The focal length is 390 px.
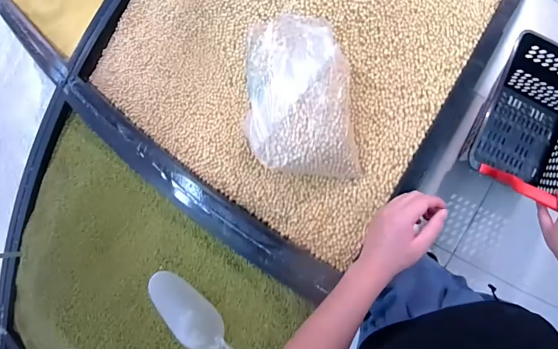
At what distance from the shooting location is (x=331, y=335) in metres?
0.442

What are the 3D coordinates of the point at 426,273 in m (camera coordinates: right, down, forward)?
(0.273, 0.195, 0.687)

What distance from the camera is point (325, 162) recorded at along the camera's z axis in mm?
585

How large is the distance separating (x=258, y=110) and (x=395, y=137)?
22.5cm

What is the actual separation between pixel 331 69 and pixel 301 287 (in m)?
0.355

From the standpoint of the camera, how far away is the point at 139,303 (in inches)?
27.43

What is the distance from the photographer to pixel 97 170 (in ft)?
2.506

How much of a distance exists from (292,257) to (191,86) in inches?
14.74

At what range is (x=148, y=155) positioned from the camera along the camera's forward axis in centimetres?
71.6

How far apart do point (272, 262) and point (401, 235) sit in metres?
0.235

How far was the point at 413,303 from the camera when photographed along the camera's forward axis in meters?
0.596

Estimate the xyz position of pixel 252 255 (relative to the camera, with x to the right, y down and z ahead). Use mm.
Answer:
(-50, 136, 648)

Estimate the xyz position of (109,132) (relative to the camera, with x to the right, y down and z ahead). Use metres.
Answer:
(-0.360, -0.076, 0.745)

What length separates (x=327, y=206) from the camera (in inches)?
24.98

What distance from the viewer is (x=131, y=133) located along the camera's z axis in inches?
28.54

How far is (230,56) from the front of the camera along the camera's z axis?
0.685 meters
